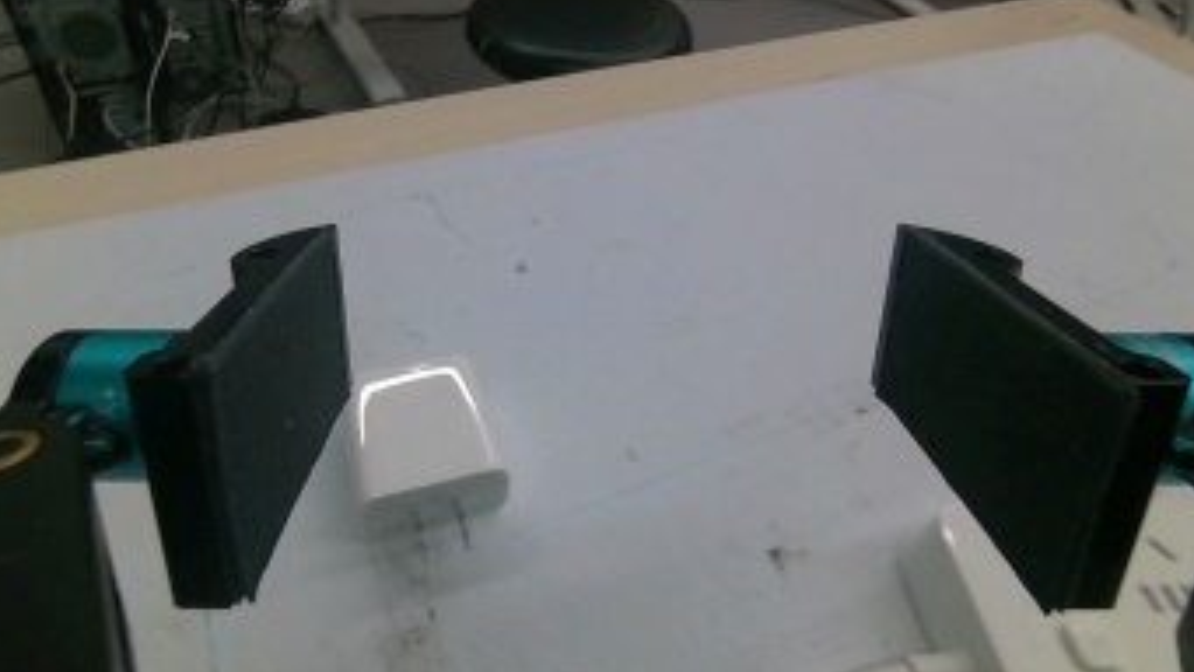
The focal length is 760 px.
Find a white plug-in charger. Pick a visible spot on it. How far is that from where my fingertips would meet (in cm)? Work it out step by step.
Where the fingertips would meet: at (611, 316), depth ≈ 11.4 cm
White plug-in charger: at (428, 477), depth ≈ 23.2 cm
Forward = object depth - fingertip depth = 23.2 - 11.4 = 11.8 cm
Right of the fingertips ≈ -4.6 cm
Down from the fingertips ≈ 5.7 cm
Distance = √(forward² + right² + down²) = √(11.8² + (-4.6)² + 5.7²) = 13.9 cm
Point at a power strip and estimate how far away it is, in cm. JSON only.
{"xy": [1080, 645], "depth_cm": 20.2}
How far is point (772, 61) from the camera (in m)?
0.513
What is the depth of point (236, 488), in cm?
7.0
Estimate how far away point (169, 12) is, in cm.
135.6
